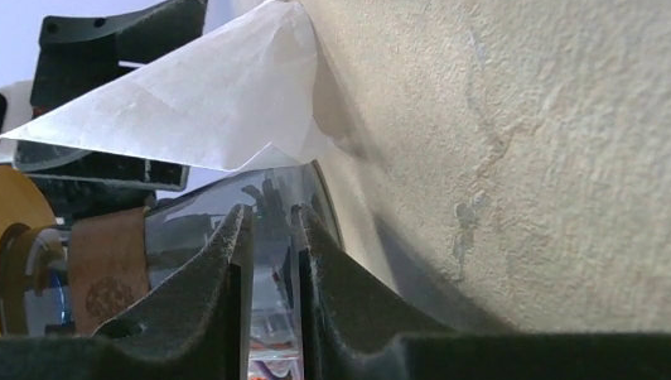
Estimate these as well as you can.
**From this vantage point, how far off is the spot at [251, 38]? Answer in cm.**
16.2

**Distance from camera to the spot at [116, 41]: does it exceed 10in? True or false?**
true

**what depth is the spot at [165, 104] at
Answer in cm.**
15.5

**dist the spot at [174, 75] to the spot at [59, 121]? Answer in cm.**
3.9

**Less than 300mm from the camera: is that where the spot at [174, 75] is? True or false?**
true

